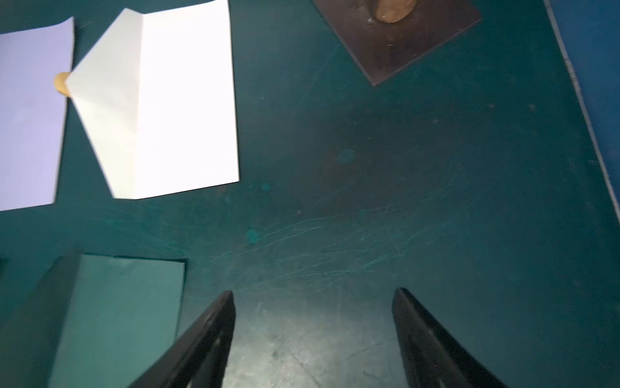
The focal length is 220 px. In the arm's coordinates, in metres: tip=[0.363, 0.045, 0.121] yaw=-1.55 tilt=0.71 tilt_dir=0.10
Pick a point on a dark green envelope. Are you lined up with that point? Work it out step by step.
Dark green envelope: pixel (120, 318)
Going straight down, the gripper lands at: (319, 271)
Gap right in the picture ~ -0.186 m
Gap up in the picture ~ -0.044 m
Picture right, in the arm's axes = (cos(yaw), sin(yaw)) = (cos(-1.55), sin(-1.55)) = (0.021, -1.000)
Picture up, in the arm's axes = (-sin(yaw), cos(yaw)) = (1.000, 0.021)
Move = gap right * picture right + gap up * picture up = -0.186 * (0.021, -1.000) + (-0.044) * (1.000, 0.021) = (-0.048, 0.185) m
Target = tip + move = (0.363, 0.045) + (-0.048, 0.185) = (0.315, 0.230) m
Length of the move = sqrt((-0.048)**2 + 0.185**2) = 0.191 m
Lined up (within 0.02 m)? 0.191 >= 0.02, so no
